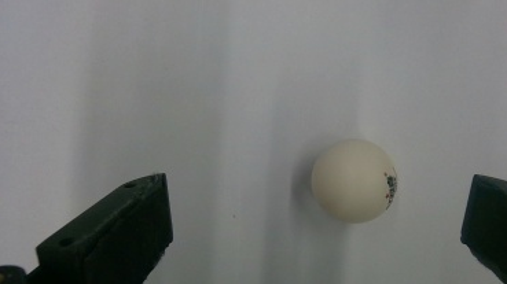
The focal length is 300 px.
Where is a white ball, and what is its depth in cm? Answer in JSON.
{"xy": [353, 170], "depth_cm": 12.8}
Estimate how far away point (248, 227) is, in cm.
17.0
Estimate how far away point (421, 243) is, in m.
0.17
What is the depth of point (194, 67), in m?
0.17
